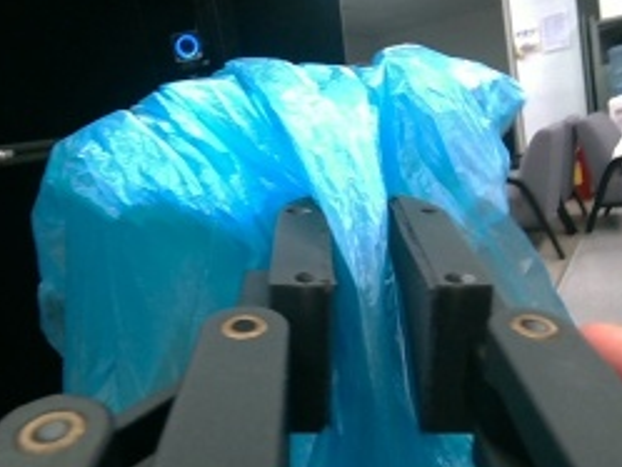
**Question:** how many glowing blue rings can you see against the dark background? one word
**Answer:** one

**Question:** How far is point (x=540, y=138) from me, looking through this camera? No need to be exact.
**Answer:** 11 ft

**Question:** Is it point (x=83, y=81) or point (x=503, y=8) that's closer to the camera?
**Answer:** point (x=83, y=81)

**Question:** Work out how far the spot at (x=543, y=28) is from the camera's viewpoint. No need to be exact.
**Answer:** 15 ft

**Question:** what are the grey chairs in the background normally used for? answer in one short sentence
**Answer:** they're used for sitting on.

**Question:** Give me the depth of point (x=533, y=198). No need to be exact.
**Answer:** 11 ft

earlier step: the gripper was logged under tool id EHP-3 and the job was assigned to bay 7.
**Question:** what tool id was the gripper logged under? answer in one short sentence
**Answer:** the gripper was logged under tool id EHP-3.

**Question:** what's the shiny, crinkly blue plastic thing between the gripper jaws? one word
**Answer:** bag

